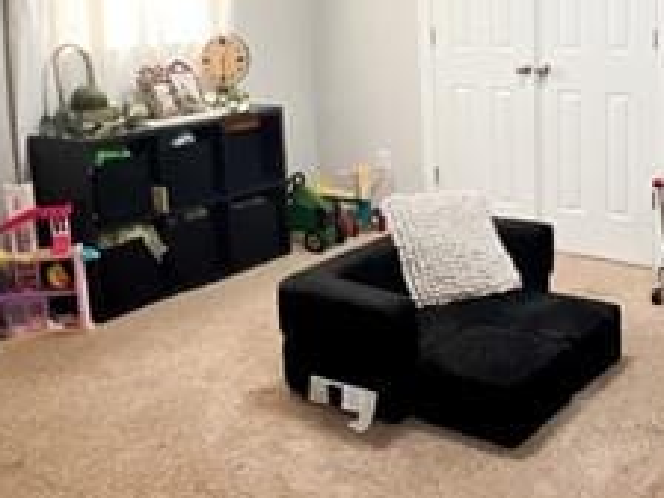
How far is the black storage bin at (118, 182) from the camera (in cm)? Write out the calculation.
Edge pixels: (122, 146), (122, 228)
Actual size ≈ 36.9 cm
Size in the image = 228 - 146 = 82 px
Focal length ≈ 920 px
Distance from the camera = focal length · actual size / size in the image = 920 · 36.9 / 82 = 414.0 cm
